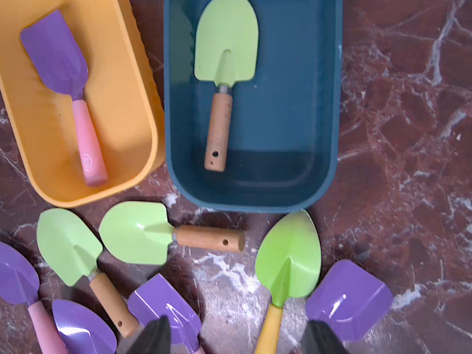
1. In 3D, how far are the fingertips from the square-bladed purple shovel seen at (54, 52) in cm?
40 centimeters, roughly.
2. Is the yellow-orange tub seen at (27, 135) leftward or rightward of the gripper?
Confirmed: left.
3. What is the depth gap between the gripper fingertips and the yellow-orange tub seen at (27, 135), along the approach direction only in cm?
Still 26 centimeters.
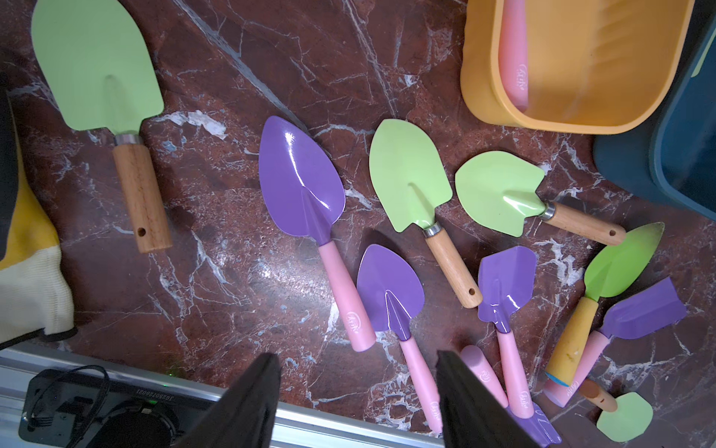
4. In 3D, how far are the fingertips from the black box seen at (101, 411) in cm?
30 centimeters, roughly.
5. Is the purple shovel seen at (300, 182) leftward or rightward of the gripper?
Confirmed: left.
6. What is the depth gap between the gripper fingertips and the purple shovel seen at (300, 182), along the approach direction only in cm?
Still 16 centimeters.
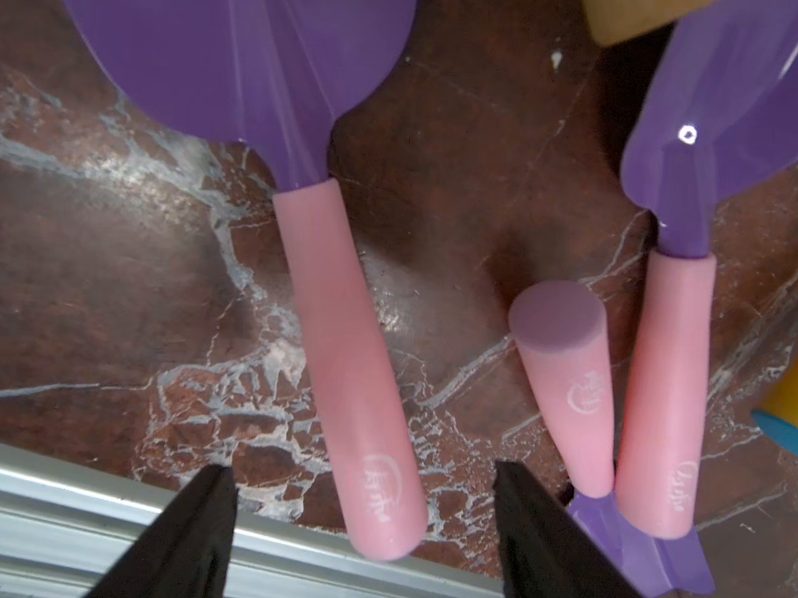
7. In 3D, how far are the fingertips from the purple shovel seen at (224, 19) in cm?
10 centimeters, roughly.
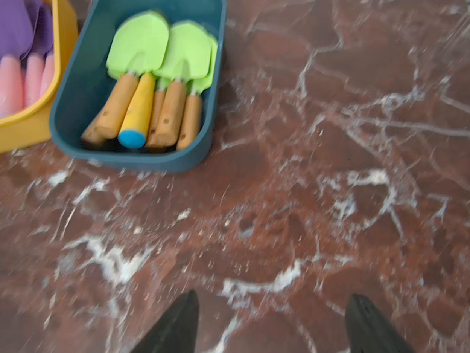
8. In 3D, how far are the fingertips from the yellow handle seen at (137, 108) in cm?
26 centimeters, roughly.
